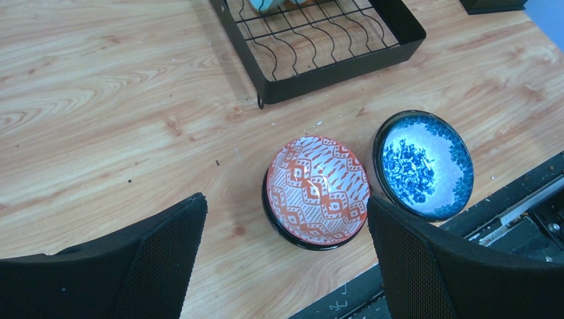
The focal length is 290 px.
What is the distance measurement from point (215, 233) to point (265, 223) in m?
0.06

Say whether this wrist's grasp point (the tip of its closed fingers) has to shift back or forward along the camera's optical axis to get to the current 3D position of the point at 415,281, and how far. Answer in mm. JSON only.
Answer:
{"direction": "back", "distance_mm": 56}

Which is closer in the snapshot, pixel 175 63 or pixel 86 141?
pixel 86 141

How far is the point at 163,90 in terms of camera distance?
1.361 ft

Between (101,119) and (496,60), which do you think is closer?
(101,119)

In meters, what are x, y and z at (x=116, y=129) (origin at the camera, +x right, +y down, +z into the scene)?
(-0.229, -0.044, 0.381)

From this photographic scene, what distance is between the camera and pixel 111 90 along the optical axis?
401mm

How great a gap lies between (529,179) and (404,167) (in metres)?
0.27

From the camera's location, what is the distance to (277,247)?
1.174 ft

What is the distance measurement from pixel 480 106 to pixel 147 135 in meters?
0.55

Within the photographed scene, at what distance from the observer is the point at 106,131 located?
37.8 cm

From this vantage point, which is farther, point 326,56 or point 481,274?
point 326,56

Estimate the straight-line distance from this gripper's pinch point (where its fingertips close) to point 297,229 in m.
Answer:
0.17

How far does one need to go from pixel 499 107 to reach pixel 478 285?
0.57 metres

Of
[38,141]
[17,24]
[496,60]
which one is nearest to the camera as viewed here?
[38,141]

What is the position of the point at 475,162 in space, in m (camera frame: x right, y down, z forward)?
(0.301, 0.000, 0.455)

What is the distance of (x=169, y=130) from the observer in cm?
39.3

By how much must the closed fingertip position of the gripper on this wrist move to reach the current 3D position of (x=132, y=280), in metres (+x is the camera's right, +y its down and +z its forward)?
(-0.042, 0.015, -0.070)

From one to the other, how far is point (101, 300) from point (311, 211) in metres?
0.28

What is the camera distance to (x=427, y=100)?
48.9 centimetres

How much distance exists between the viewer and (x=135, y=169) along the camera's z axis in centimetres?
36.6

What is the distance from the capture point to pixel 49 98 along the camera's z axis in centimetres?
38.2

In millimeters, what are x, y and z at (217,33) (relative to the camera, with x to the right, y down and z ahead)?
(-115, -212, 470)

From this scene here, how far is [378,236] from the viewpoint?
13.0cm

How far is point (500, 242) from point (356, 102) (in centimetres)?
29.4

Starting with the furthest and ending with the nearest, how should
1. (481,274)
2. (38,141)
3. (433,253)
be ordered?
(38,141) → (433,253) → (481,274)

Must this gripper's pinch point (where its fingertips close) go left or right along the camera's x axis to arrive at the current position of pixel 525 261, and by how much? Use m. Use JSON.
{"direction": "right", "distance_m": 0.057}
